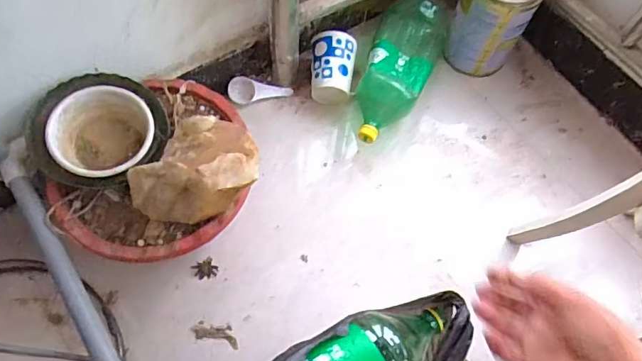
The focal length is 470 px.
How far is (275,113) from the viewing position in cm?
83.7

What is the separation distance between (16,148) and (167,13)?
26.7cm

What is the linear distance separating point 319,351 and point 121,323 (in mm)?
366

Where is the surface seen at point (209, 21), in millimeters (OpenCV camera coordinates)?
(-169, -242, 726)

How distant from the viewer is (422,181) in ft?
2.61

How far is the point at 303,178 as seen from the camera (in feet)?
2.59

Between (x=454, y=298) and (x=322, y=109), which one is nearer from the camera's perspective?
(x=454, y=298)

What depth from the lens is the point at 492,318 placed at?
43.8 cm

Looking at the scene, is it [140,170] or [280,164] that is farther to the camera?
[280,164]

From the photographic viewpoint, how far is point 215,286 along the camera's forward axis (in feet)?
2.32

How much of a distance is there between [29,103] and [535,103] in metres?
0.81

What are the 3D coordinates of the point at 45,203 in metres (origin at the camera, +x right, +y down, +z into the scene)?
(-0.338, 0.029, 0.585)

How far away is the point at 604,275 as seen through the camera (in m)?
0.79

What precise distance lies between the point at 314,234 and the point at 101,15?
428 mm

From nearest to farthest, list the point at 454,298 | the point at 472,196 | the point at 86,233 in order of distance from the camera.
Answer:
1. the point at 454,298
2. the point at 86,233
3. the point at 472,196

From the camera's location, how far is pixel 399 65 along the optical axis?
806 mm

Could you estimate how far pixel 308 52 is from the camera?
861 mm

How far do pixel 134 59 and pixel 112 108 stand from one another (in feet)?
0.33

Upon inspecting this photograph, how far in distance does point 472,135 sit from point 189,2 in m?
0.51

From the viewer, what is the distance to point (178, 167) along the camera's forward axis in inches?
20.97

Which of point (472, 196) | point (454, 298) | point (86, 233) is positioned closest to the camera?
point (454, 298)

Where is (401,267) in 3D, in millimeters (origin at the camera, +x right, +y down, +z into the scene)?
(125, 135, 731)

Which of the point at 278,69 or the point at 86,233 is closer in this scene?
the point at 86,233
